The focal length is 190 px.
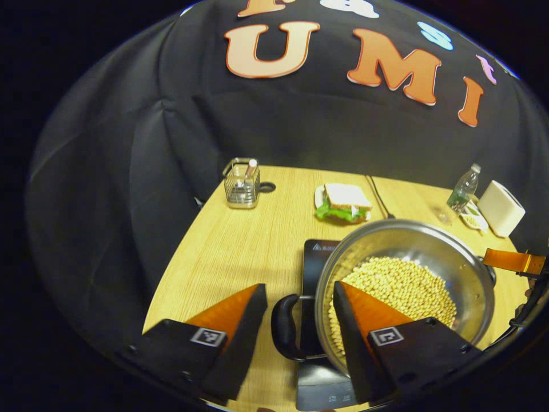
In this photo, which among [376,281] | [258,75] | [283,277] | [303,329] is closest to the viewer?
[303,329]

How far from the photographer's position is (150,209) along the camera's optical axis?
1.921 ft

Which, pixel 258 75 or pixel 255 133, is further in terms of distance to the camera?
pixel 255 133

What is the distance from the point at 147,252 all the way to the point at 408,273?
31.67 inches

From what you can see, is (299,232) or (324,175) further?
(324,175)

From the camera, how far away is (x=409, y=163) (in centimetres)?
56.8

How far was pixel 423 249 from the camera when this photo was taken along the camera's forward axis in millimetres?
201

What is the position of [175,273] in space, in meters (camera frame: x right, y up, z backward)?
(-0.188, -0.138, -0.284)

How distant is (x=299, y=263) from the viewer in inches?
12.18

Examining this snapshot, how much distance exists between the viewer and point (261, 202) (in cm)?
46.3

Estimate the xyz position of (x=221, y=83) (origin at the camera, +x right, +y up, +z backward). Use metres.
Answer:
(-0.208, 0.492, -0.493)

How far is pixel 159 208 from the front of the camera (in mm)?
626

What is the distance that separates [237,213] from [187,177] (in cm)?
46.6

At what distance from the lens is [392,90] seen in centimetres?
40.1

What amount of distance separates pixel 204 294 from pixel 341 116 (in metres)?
0.664

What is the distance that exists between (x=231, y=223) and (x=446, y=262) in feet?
1.389

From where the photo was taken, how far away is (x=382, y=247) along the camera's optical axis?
219mm

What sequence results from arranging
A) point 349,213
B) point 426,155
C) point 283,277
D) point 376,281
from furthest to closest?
point 426,155, point 349,213, point 283,277, point 376,281

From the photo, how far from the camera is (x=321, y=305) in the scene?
0.422 feet

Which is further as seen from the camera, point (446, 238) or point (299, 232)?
point (299, 232)

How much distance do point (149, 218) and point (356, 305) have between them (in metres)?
0.728

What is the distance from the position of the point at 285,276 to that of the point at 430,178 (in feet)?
2.537

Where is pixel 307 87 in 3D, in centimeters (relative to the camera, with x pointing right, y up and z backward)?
(9.4, 43.9, -47.4)
